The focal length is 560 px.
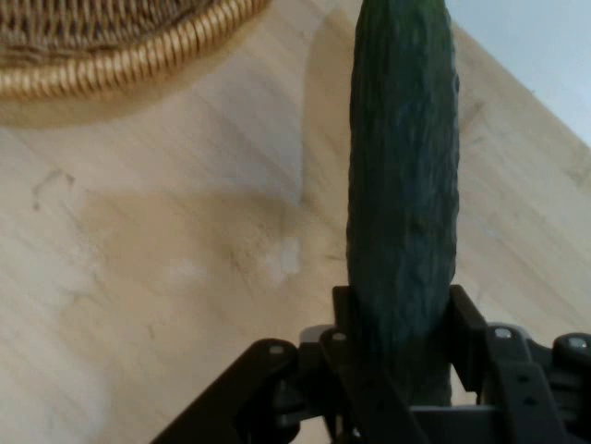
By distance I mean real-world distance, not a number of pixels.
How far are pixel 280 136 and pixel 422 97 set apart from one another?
12.5cm

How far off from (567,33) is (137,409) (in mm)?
292

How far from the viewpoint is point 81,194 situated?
259 mm

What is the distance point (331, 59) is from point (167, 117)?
8.5 centimetres

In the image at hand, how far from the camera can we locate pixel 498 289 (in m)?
0.268

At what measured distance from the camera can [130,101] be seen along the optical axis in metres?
0.266

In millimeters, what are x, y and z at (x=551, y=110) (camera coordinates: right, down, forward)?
(133, -57, 292)

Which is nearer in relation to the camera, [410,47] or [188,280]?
[410,47]

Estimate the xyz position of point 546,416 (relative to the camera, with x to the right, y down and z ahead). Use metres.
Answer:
(0.043, 0.033, 0.097)

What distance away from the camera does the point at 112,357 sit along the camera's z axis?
0.252 m

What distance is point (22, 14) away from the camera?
25.8 cm

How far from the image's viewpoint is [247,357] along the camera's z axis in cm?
13.2

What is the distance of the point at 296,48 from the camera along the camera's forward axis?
0.275 m

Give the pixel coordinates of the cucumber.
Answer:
[403, 184]

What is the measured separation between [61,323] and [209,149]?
103mm

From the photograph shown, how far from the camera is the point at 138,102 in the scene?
26.6 cm

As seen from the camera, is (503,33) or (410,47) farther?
(503,33)

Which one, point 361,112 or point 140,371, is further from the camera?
point 140,371
